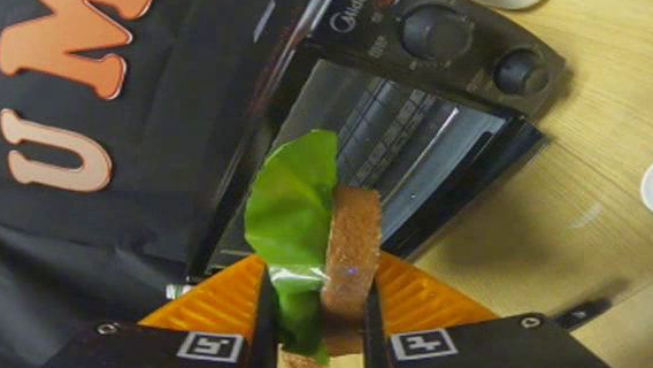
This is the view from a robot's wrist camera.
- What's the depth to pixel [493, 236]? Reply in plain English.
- It's roughly 271mm from the lens.
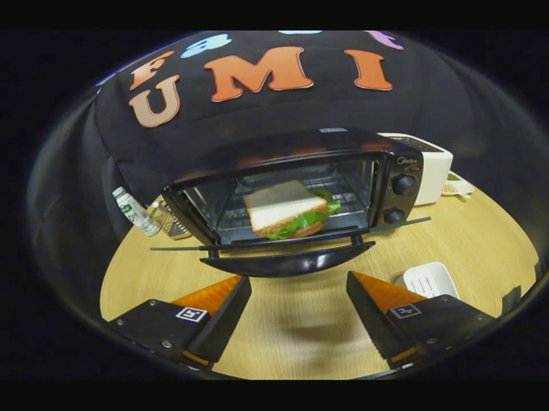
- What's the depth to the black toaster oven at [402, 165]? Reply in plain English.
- It's roughly 186mm from the lens.
